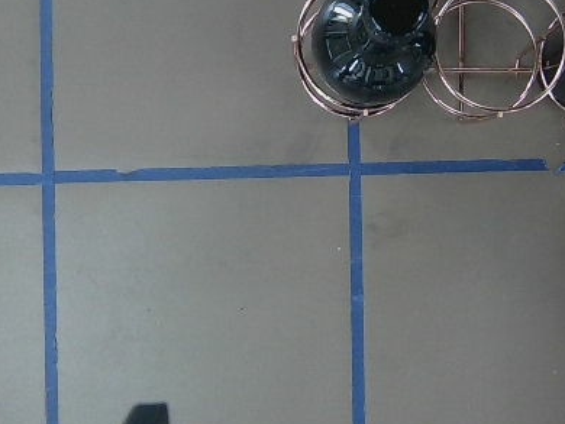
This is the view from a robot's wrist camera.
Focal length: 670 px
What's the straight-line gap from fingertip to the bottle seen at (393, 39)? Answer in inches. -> about 6.9 in
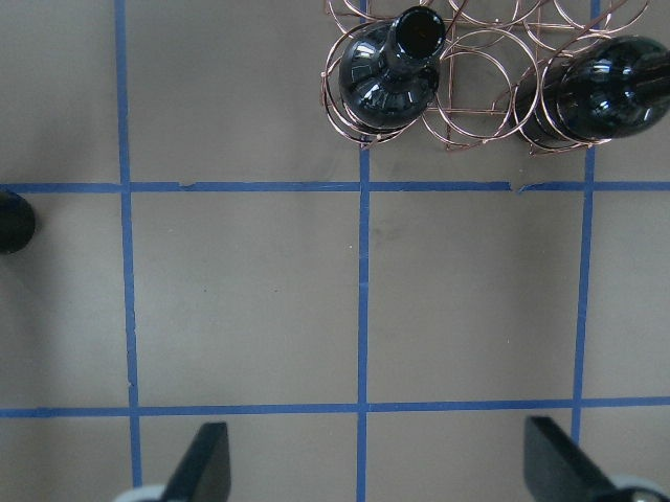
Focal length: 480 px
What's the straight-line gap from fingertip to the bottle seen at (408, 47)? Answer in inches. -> about 7.2 in
